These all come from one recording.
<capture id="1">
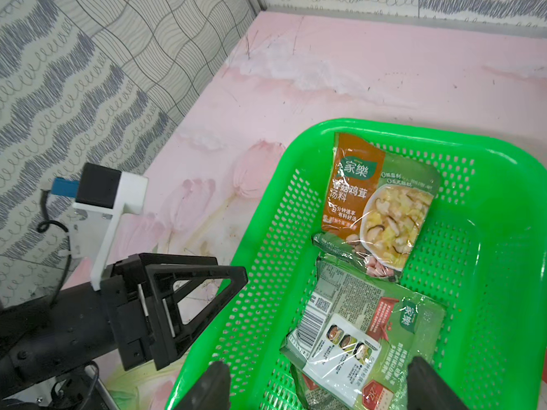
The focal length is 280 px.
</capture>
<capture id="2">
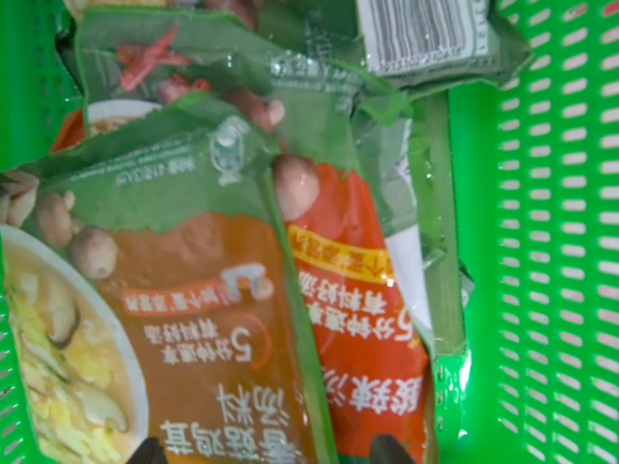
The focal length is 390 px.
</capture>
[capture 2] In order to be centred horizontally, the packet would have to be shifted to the right.
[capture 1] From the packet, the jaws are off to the left as seen in the photo.
